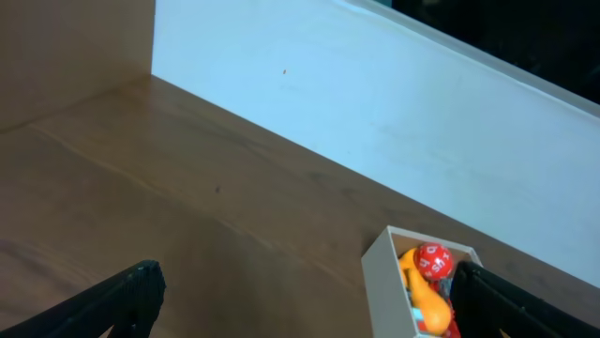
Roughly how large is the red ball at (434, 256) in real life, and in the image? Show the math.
Physical span: about 6.1 cm
Endpoints: (434, 243), (434, 280)
Span in the image = 280 - 243 = 37 px
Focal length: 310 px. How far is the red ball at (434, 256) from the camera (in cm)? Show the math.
Depth = focal length * physical span / span in the image = 310 * 6.1 / 37 = 51.1 cm
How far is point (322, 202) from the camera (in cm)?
68.1
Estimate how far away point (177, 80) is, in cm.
81.4
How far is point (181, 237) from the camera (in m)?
0.495
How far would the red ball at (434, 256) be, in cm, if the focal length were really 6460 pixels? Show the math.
Depth = focal length * physical span / span in the image = 6460 * 6.1 / 37 = 1065.0 cm
